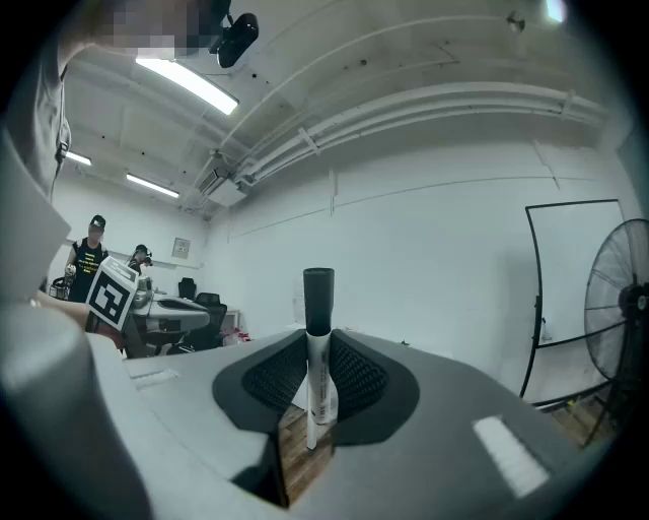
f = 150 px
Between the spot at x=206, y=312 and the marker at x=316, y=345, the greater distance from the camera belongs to the spot at x=206, y=312.
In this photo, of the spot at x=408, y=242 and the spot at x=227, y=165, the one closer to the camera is the spot at x=408, y=242.
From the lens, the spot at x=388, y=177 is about 5 feet away.
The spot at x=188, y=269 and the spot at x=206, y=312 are 16 feet apart.
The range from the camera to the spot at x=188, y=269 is 11 feet.
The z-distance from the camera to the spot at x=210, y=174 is 7 feet.
